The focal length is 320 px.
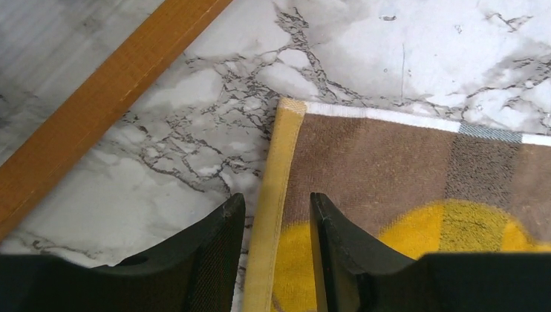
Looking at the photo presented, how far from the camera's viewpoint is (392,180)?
7.53 inches

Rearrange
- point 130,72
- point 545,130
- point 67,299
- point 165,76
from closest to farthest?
point 67,299
point 130,72
point 165,76
point 545,130

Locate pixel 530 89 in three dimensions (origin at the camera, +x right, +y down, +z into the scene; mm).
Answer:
(168, -44, 201)

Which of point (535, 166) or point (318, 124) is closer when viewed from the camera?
point (318, 124)

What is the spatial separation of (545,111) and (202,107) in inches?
8.69

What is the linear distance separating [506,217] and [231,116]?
18.8 cm

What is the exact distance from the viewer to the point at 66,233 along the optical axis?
17.2 cm

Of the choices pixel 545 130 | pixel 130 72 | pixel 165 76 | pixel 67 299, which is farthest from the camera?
pixel 545 130

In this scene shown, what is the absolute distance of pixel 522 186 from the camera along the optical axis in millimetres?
203

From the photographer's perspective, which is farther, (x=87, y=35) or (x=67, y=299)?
(x=87, y=35)

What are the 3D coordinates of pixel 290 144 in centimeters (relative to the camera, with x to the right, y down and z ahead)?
(0.9, -0.6, 18.1)

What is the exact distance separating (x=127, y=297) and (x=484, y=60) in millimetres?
229

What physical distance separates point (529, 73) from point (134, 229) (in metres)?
0.260

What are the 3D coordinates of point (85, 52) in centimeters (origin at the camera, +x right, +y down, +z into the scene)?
(-9.7, -5.3, 16.9)

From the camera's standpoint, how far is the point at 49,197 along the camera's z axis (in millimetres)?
170

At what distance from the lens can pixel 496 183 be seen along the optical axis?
0.657 feet

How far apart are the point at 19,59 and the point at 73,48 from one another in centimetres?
2.5

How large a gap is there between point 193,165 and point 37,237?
8.7 cm

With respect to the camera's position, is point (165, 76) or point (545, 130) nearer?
point (165, 76)

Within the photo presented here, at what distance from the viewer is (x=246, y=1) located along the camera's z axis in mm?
178

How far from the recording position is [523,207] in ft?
0.669

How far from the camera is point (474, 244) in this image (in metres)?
0.197

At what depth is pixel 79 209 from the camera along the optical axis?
17.2 cm
